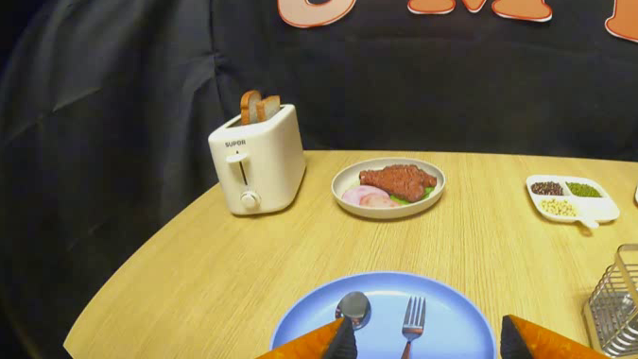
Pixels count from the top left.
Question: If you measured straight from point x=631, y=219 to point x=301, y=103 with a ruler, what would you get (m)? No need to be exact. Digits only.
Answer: 0.90

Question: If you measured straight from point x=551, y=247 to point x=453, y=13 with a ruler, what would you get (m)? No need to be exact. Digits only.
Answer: 0.65

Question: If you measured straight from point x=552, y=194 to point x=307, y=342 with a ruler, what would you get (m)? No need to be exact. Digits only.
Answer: 0.48

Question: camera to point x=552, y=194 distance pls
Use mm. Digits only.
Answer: 399

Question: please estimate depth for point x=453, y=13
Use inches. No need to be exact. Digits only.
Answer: 24

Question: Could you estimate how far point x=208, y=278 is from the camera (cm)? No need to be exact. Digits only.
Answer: 41

